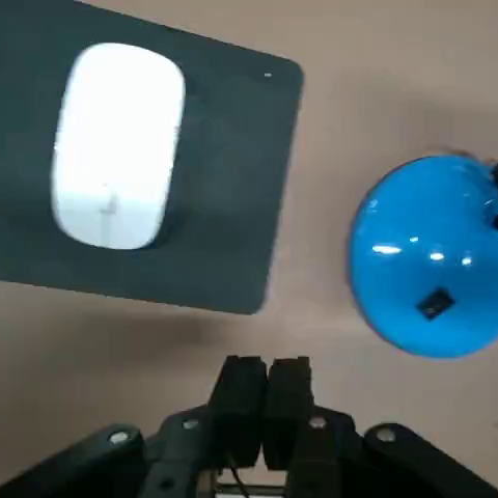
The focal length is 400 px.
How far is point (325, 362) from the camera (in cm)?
26.6
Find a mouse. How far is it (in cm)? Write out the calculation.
Location: (117, 145)
Edge pixels: (96, 246), (134, 46)
Size in pixels = sqrt((134 - 96)^2 + (246 - 46)^2) = 204 px
Real size ≈ 11.3 cm
Distance from the camera = focal length * real size / size in pixels = 400 * 11.3 / 204 = 22.2 cm
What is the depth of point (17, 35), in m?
0.221
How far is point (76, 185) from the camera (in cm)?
21.5
